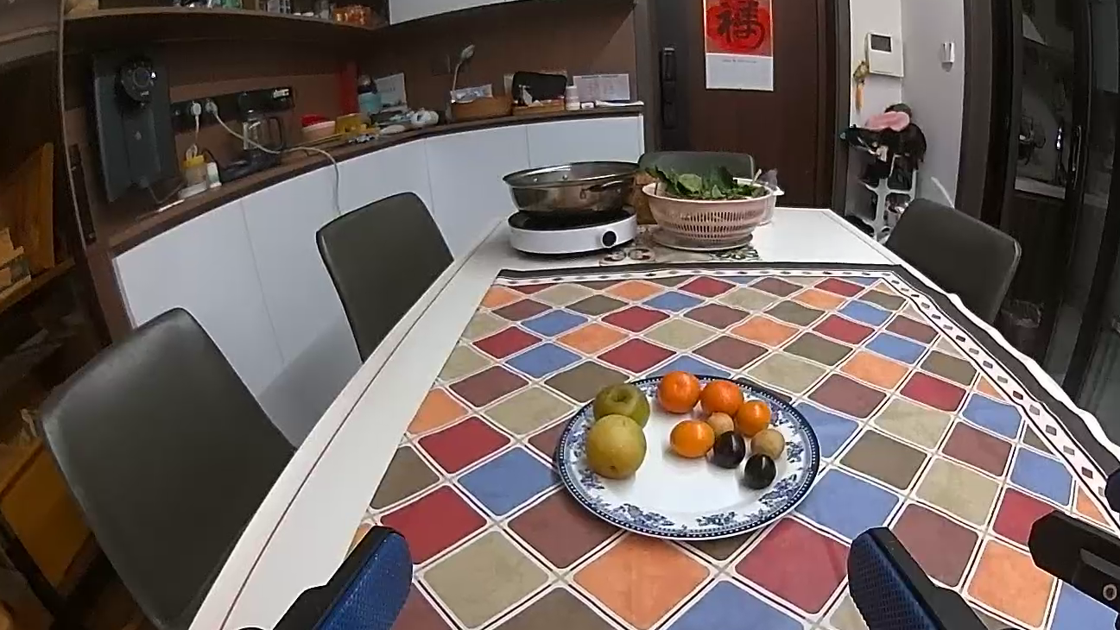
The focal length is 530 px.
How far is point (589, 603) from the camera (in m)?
0.322
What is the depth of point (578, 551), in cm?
36.1
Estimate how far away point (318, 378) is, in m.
1.218
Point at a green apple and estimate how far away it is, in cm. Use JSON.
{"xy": [623, 400], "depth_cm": 45.1}
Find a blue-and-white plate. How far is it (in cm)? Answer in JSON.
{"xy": [676, 497], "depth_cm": 40.1}
